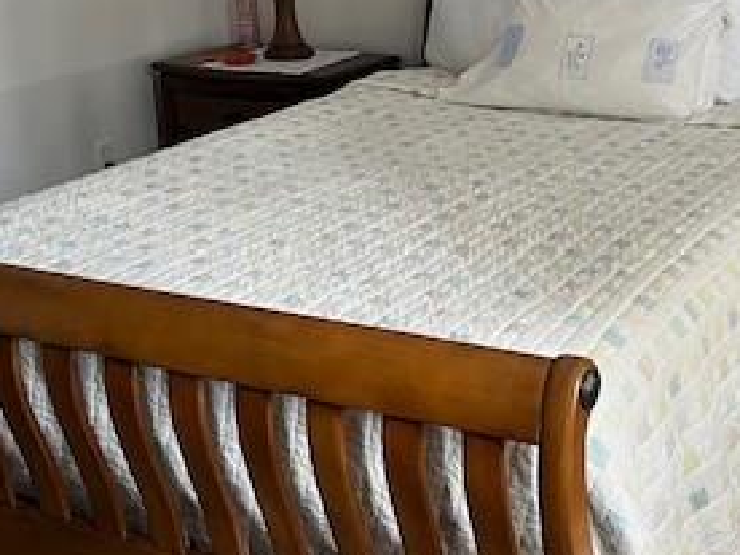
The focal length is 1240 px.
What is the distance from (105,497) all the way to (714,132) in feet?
4.81

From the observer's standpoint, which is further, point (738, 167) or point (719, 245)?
point (738, 167)

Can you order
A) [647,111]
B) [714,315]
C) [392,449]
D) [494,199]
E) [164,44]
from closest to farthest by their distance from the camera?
[392,449]
[714,315]
[494,199]
[647,111]
[164,44]

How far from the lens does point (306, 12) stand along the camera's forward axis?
393cm

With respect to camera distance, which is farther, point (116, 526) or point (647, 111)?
point (647, 111)

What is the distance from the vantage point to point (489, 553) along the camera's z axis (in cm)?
150

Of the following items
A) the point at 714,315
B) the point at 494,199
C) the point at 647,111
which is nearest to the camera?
the point at 714,315

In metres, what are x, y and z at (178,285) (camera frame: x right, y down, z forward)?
(-0.28, 0.01, 1.92)

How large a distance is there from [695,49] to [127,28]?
6.13 feet

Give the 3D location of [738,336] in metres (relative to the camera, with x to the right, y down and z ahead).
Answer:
(0.57, 0.09, 1.88)

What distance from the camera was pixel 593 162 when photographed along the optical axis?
244 centimetres

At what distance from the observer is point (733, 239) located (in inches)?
77.5

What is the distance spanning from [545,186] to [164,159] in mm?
822

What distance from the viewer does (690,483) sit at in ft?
5.62

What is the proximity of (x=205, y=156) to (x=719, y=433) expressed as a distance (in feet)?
4.23

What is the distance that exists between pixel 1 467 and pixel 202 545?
337 millimetres

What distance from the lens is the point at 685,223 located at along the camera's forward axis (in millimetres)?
2026

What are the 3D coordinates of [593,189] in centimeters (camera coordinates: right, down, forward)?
(41, -16, 227)

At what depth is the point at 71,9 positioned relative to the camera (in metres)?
3.65

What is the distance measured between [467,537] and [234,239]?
0.74 meters

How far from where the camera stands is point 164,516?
5.93 ft

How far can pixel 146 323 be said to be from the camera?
1.66 meters
